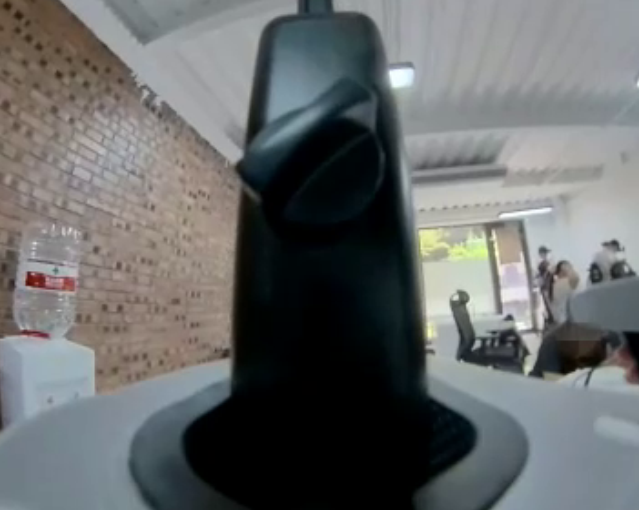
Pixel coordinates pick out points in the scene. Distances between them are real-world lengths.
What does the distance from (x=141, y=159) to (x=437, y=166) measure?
3084mm

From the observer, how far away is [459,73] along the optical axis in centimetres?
167.4

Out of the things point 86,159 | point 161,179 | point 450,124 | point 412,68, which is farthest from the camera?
point 450,124

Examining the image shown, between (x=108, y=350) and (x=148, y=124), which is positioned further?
(x=148, y=124)

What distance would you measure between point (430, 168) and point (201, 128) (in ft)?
8.583

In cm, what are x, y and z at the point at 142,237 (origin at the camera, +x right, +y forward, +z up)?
(-95.0, 131.6, 7.2)

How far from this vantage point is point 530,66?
58.91 inches

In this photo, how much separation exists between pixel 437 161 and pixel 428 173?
0.248 meters

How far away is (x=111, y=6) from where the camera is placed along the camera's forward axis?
882 mm

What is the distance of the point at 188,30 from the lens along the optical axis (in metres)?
1.117

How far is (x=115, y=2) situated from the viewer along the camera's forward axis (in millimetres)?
892

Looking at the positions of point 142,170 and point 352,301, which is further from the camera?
point 142,170

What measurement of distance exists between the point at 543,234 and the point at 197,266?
5.256 m

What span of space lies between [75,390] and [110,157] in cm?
103.8

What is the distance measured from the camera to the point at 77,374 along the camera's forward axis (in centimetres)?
66.4

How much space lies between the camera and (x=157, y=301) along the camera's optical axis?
1421 millimetres

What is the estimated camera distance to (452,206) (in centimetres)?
426.5

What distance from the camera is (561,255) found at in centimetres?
391.2

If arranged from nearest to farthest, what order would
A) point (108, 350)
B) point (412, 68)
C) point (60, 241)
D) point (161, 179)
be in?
1. point (60, 241)
2. point (108, 350)
3. point (412, 68)
4. point (161, 179)

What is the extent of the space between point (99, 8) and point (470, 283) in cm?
528.1

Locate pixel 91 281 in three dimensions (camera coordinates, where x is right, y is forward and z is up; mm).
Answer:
(-1012, 1017, -149)

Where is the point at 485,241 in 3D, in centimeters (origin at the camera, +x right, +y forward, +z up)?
(278.4, 425.7, 17.1)

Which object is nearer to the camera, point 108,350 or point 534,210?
point 108,350
